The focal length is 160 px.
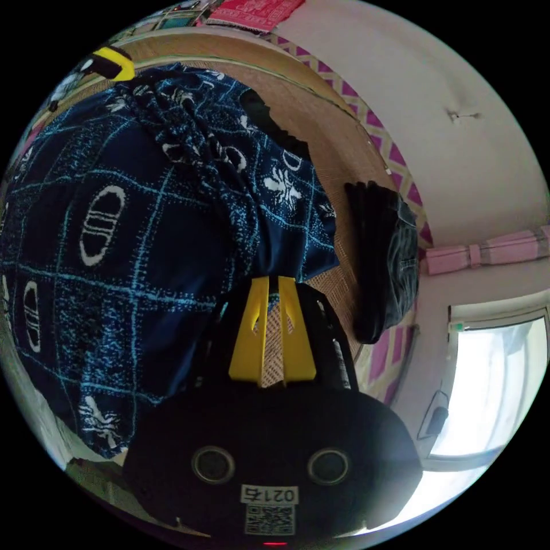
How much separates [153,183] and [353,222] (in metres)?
0.402

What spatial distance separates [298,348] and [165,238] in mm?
154

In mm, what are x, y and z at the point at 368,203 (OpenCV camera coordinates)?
(217, -180, 317)

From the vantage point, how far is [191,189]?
6.00 inches

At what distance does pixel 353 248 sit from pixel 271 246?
0.786ft

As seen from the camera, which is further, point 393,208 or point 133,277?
point 393,208

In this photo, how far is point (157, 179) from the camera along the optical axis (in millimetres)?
130

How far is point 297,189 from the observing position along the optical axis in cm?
23.1

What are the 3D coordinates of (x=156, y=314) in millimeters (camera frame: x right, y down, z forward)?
(-110, 32, 120)

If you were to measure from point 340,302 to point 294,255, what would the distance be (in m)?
0.147

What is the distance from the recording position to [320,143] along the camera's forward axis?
34.5 centimetres

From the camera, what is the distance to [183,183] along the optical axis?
0.482 ft

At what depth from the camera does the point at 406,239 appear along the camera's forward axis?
0.344 m

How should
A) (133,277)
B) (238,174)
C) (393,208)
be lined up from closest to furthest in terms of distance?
(133,277) → (238,174) → (393,208)

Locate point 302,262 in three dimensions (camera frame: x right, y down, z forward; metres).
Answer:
(0.035, -0.024, 0.216)

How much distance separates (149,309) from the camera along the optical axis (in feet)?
0.386

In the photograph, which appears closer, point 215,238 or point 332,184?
point 215,238

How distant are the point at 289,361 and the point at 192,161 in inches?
8.21

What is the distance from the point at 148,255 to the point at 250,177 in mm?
138

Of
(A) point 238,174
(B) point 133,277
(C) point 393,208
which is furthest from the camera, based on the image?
(C) point 393,208

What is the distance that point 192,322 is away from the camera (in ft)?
0.458

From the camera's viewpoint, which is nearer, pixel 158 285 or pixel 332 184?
pixel 158 285

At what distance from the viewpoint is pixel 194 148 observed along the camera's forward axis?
0.135 metres
